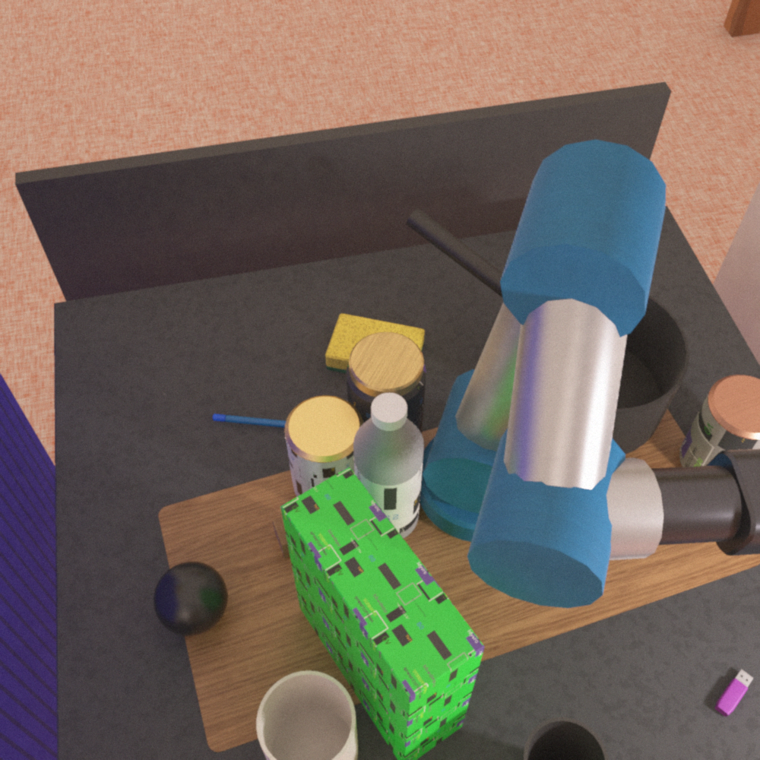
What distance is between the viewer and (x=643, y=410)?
0.866 meters

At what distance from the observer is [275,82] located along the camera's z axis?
8.019ft

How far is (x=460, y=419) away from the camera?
31.38 inches

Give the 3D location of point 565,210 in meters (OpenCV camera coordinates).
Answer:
(0.118, -0.107, 0.567)

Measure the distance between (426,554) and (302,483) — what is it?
14.1cm

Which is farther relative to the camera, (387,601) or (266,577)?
(266,577)

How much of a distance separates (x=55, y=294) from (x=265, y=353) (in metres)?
1.154

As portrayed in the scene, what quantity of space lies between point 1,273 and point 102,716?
4.897ft

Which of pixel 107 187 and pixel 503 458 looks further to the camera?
pixel 107 187

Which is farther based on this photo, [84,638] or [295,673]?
[84,638]

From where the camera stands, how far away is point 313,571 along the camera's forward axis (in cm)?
68.4

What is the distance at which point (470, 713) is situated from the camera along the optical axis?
78.8 cm

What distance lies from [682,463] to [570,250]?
457 mm

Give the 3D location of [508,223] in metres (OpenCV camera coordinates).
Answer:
(0.180, -0.219, 1.253)

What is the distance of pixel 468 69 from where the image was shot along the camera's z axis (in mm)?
2479

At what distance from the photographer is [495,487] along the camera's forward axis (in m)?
0.630

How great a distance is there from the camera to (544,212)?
1.887ft

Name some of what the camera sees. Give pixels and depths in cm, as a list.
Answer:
- plug (733,693): 78.9 cm
- bottle (391,460): 76.7 cm
